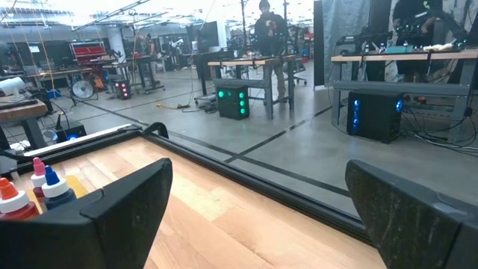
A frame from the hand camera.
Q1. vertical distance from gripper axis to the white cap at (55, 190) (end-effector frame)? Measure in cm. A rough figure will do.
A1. down: 13 cm

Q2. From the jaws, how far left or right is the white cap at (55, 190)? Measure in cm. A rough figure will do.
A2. left: 25 cm

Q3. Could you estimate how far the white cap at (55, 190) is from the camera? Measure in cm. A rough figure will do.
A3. about 32 cm

